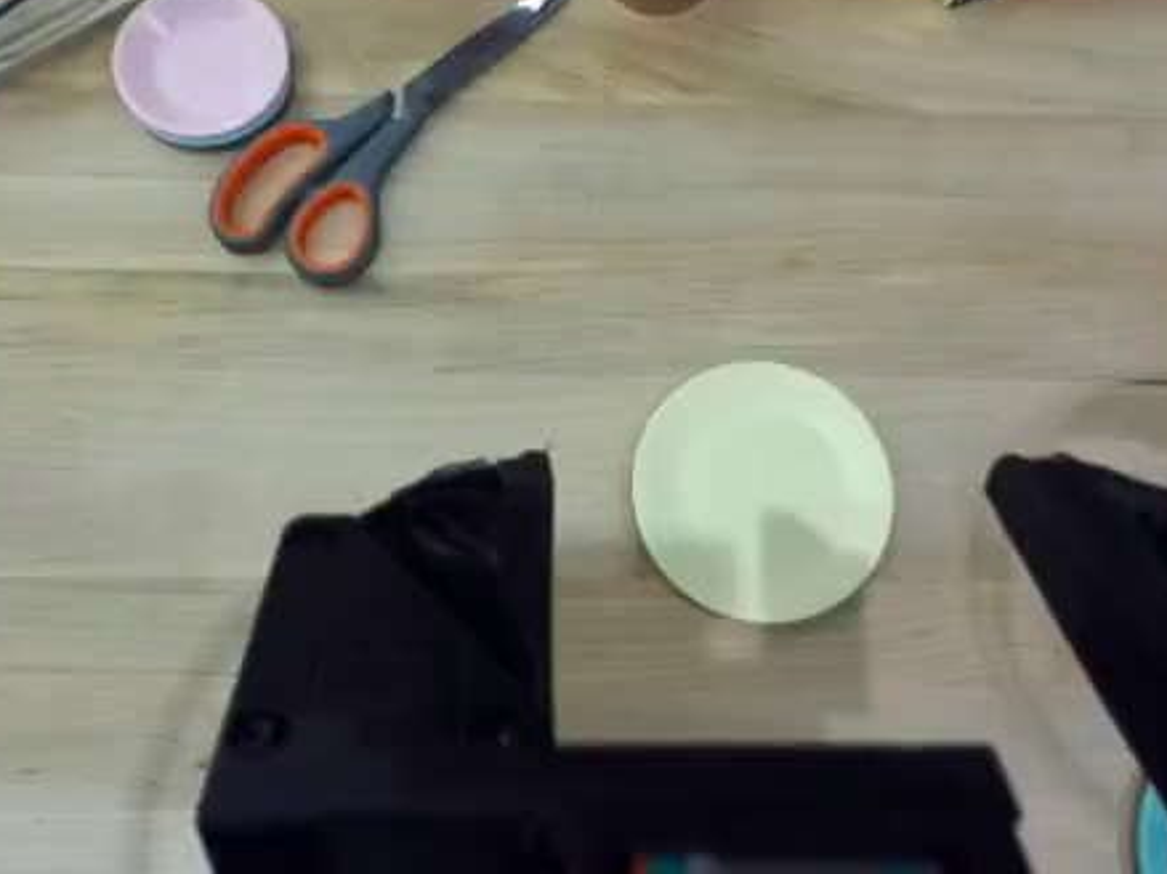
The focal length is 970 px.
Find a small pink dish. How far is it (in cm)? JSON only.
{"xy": [203, 62], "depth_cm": 45.4}
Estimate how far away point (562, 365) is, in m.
0.440
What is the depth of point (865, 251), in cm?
46.1
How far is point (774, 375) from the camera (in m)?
0.441
